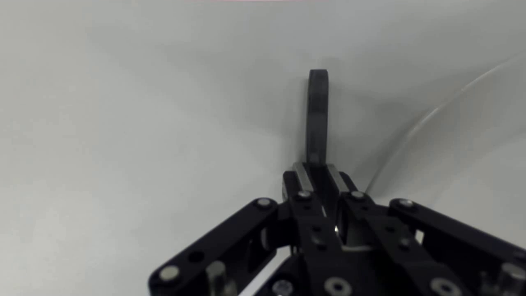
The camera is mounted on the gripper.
Tell me the distance from the camera to the slim dark knife at 317,111. In centimetres, please. Tell me briefly.
Answer:
The slim dark knife at 317,111 sits about 15.6 centimetres away.
Can I get the width of the slim dark knife at 317,111, in centimetres? Tell me briefly.
Answer:
1.2 centimetres wide.
Please, the length of the slim dark knife at 317,111, in centimetres? Tell me briefly.
Answer:
Probably 5.3 centimetres.
